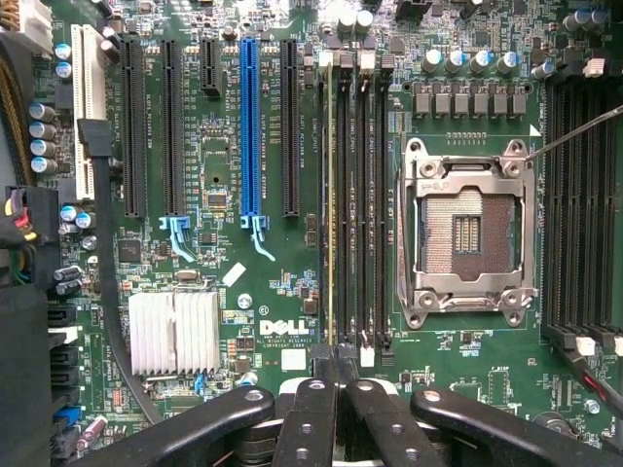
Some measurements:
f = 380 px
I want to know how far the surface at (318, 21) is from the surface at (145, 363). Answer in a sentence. The distance is about 20.3 cm.
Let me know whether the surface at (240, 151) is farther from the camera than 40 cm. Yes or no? no
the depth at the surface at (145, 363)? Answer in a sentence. Its depth is about 20.0 cm.
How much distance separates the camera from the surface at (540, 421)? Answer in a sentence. The camera is 21.4 cm from the surface at (540, 421).
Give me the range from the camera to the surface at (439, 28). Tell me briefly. Depth: 20.6 cm.
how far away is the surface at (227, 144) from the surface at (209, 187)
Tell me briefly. Just about 2.5 cm.
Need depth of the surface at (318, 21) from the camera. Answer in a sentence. I'd say 20.4 cm.
